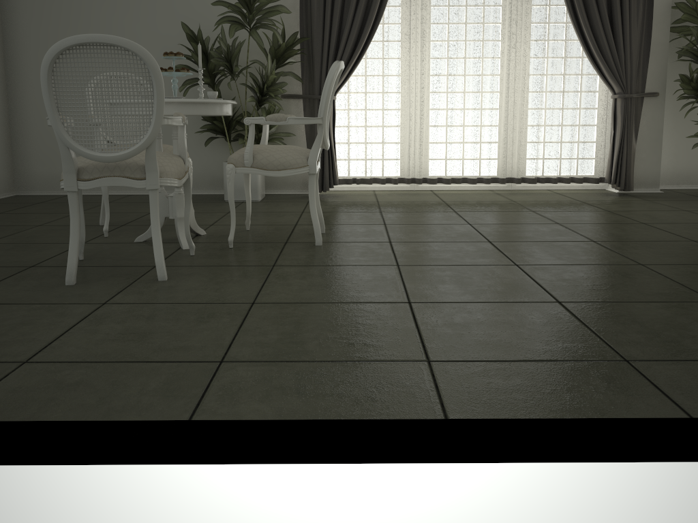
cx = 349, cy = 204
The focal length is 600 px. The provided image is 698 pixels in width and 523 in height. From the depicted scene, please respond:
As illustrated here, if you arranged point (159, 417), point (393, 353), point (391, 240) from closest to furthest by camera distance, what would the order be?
point (159, 417)
point (393, 353)
point (391, 240)

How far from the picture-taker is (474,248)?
3353 millimetres

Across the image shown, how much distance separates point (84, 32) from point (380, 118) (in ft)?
9.72

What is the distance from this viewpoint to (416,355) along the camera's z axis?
5.99 feet

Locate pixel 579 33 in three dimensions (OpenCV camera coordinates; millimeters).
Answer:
(2111, -1570, 5522)

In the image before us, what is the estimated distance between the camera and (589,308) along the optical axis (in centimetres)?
227

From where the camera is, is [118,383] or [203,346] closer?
[118,383]

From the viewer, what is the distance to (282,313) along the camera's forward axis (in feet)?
7.33

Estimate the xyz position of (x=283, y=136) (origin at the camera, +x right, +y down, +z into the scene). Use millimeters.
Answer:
(-616, -639, 5638)

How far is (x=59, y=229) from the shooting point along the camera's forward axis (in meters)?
4.04

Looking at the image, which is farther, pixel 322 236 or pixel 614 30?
pixel 614 30

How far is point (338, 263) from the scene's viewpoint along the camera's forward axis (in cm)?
301

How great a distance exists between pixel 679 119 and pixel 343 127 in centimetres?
346

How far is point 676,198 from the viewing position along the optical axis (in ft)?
18.0

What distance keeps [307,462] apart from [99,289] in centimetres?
152

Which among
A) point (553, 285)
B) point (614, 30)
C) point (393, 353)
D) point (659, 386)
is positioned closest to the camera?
point (659, 386)

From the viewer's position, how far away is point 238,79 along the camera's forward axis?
5835 millimetres

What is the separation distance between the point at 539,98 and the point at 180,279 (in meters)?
4.19

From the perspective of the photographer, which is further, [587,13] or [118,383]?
[587,13]

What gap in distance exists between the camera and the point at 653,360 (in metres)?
1.78

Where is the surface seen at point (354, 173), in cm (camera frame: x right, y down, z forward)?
(5, -30, 595)

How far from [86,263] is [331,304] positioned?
4.72 feet

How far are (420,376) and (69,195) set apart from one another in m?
1.78
